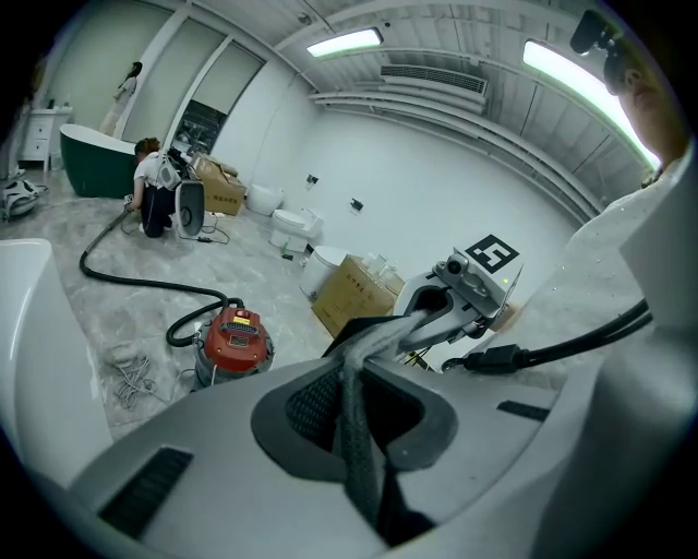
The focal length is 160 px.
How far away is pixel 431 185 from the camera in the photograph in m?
1.709

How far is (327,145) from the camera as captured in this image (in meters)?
2.496

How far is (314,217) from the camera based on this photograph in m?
2.294

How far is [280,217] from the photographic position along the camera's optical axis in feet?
6.322

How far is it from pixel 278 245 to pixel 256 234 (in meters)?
0.373

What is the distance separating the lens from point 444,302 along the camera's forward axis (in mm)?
184

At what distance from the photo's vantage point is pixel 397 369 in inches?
3.30

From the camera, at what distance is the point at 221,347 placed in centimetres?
42.2

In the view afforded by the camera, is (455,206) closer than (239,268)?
No

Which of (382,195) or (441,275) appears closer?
(441,275)

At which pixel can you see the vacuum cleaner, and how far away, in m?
(236, 339), 0.483 m

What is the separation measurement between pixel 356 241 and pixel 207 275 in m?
1.765

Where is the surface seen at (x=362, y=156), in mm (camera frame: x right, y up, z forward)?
(248, 1824, 2164)

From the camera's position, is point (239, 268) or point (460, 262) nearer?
point (460, 262)

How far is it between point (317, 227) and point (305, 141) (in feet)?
7.017

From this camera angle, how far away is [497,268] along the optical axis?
0.488 feet

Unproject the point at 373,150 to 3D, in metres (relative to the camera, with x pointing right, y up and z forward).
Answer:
(0.404, 1.881, 2.069)

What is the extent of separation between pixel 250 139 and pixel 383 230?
2.934 meters
